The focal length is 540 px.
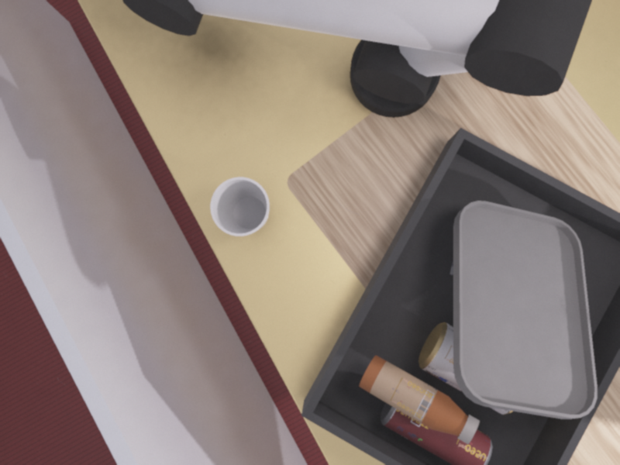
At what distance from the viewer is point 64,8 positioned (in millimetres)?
1450

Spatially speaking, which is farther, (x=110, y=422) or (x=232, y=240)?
(x=232, y=240)

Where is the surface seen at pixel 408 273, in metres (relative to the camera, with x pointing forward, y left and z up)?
(0.730, -0.132, -0.056)

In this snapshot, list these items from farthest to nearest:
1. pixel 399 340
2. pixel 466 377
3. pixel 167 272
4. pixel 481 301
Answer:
pixel 167 272 → pixel 399 340 → pixel 481 301 → pixel 466 377

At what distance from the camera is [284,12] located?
0.57 m

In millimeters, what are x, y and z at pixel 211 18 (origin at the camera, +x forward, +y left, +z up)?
(761, 137, 300)

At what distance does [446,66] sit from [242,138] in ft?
0.98

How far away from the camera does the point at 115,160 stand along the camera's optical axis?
45.89 inches

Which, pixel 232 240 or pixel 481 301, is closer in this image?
pixel 481 301

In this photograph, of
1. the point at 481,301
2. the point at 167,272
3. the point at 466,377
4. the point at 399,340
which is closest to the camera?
the point at 466,377

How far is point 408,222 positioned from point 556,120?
26.6cm

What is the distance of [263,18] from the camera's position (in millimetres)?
592

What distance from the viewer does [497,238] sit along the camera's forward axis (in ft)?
2.17

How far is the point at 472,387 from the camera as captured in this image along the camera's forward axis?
1.891 ft

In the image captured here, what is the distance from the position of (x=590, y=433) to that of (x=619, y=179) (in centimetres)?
33.9

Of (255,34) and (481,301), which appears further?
(255,34)

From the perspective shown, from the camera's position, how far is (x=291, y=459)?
1.24 metres

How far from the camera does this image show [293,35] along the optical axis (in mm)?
756

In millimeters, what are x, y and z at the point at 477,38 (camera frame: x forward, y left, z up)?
(496, -153, 177)

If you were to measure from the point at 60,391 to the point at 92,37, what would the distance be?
0.93 metres

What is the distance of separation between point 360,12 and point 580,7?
0.20 meters

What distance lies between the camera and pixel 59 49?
120.8cm

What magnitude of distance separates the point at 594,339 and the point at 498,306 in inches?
7.25
